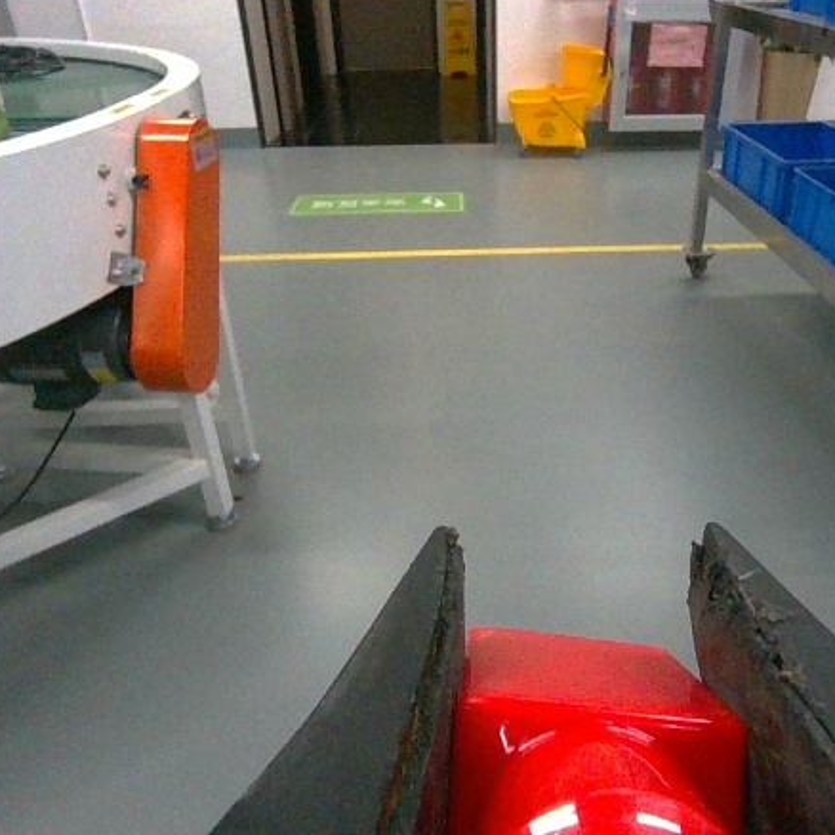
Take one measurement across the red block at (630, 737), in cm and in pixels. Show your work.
Actual span ≈ 3.0 cm
Edge pixels: (456, 730), (746, 743)
Span in the image = √((746 - 456)² + (743 - 730)²) = 290 px
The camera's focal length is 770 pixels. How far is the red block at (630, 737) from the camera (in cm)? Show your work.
Distance from the camera = focal length × actual span / span in the image = 770 × 3.0 / 290 = 8.0 cm
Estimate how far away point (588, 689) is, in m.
0.081
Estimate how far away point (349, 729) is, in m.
0.066
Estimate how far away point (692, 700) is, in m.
0.081
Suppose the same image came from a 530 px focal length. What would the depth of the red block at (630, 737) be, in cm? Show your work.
Distance from the camera = focal length × actual span / span in the image = 530 × 3.0 / 290 = 5.5 cm
